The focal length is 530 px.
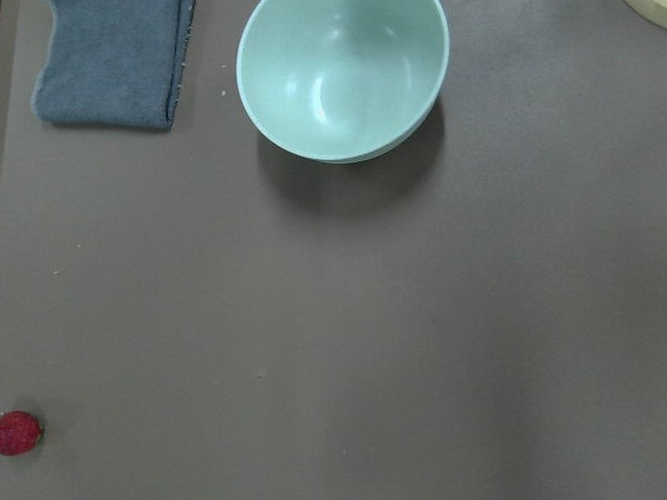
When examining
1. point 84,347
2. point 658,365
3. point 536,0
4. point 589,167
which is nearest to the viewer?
point 658,365

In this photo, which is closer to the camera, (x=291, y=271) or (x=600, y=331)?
(x=600, y=331)

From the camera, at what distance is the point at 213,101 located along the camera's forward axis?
407 mm

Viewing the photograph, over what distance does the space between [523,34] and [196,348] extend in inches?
12.37

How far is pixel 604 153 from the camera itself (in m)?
0.331

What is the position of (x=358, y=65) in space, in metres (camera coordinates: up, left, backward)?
(0.129, -0.018, -0.370)

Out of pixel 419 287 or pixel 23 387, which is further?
pixel 23 387

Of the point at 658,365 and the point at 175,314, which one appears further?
the point at 175,314

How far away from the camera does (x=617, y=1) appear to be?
1.120 feet

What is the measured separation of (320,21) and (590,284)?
248 millimetres

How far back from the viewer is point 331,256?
0.367m

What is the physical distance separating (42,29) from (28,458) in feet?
1.160

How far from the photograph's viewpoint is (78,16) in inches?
17.22

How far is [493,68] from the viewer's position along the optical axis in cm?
35.5

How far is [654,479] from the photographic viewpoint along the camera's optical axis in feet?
0.985

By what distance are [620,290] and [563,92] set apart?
0.132 metres

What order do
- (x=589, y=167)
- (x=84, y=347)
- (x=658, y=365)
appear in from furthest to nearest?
(x=84, y=347)
(x=589, y=167)
(x=658, y=365)

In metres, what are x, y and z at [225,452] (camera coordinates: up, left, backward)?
(-0.140, 0.074, -0.366)

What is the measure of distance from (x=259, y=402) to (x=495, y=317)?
0.169 meters

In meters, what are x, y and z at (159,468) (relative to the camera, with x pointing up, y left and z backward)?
(-0.155, 0.123, -0.377)

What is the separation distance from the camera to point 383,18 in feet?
1.172

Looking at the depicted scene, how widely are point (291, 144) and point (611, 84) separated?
20.9cm

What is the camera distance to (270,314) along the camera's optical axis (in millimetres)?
372
